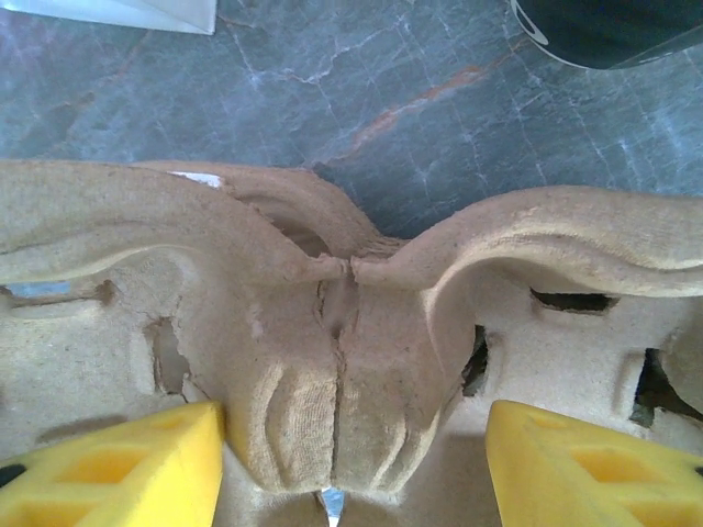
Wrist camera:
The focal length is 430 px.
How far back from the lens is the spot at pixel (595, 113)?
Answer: I'd say 14.3 centimetres.
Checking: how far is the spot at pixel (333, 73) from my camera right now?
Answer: The depth is 16.4 centimetres.
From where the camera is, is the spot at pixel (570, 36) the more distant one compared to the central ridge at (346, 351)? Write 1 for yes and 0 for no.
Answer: 1
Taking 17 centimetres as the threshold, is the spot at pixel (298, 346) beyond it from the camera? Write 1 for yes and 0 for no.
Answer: 0
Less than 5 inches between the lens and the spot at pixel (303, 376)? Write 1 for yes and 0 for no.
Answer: 1
